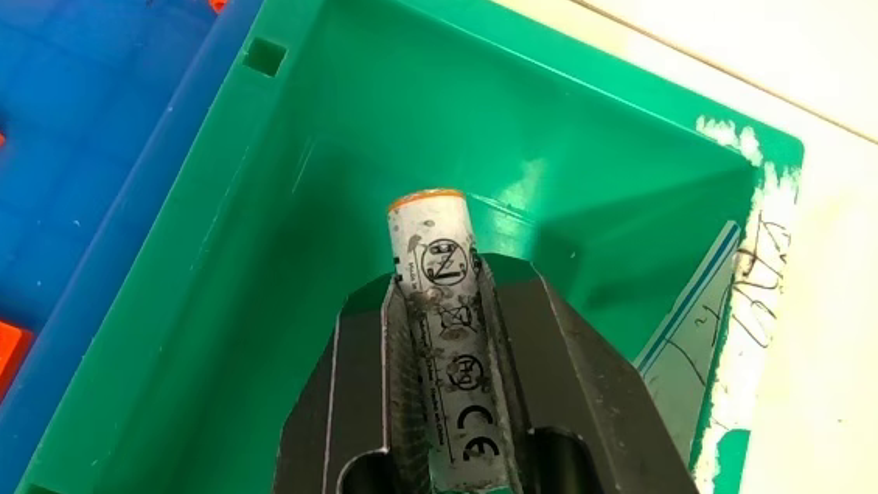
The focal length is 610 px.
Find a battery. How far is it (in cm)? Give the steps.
Position in the image: (431, 230)
Edges: (425, 192), (470, 493)
Span in the image = sqrt((470 - 425)^2 + (493 - 192)^2) = 304 px
Physical span: about 4.7 cm
Depth = focal length * physical span / span in the image = 610 * 4.7 / 304 = 9.4 cm
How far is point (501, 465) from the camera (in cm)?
8.9
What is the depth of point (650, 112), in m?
0.129
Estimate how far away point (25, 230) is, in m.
0.166
